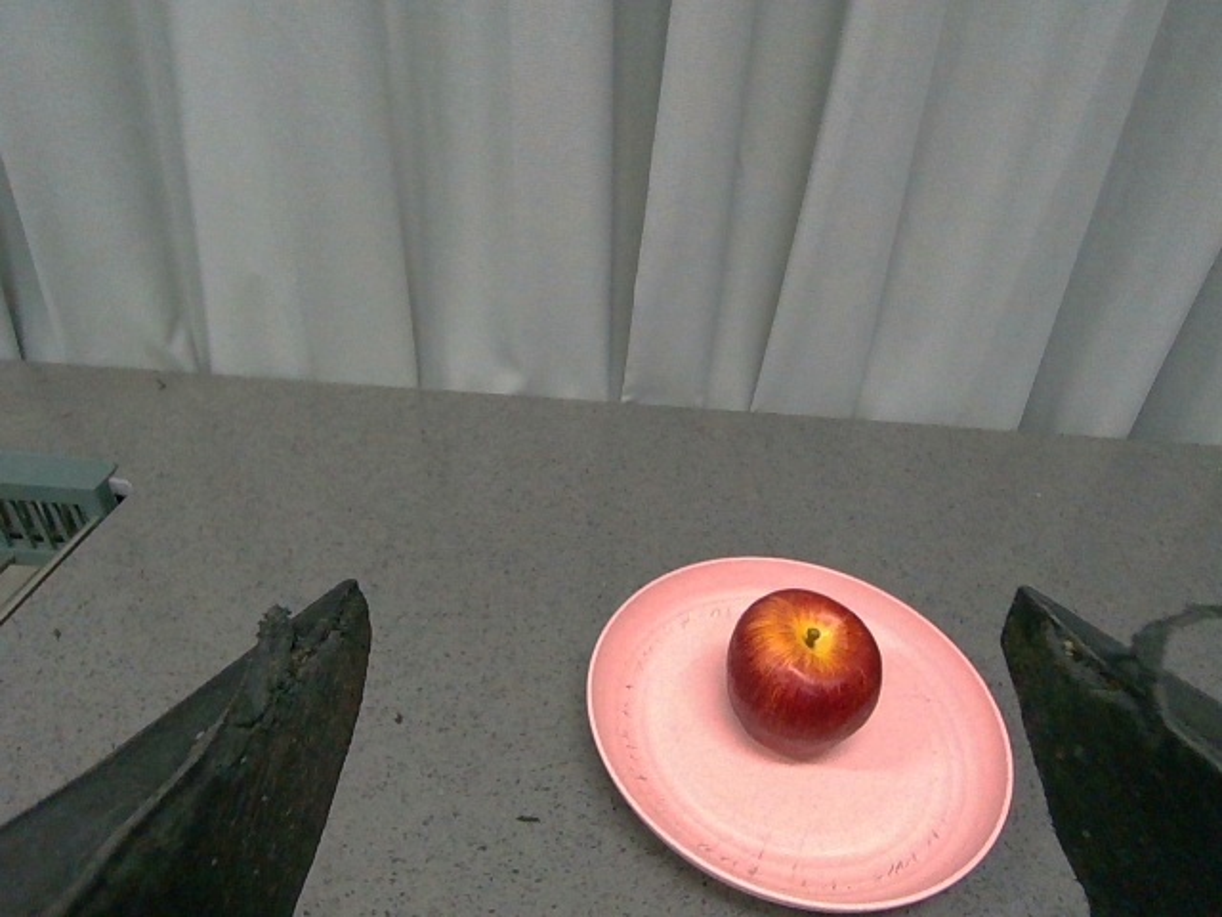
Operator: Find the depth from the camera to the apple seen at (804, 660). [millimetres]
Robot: 378
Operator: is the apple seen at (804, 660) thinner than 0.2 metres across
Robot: Yes
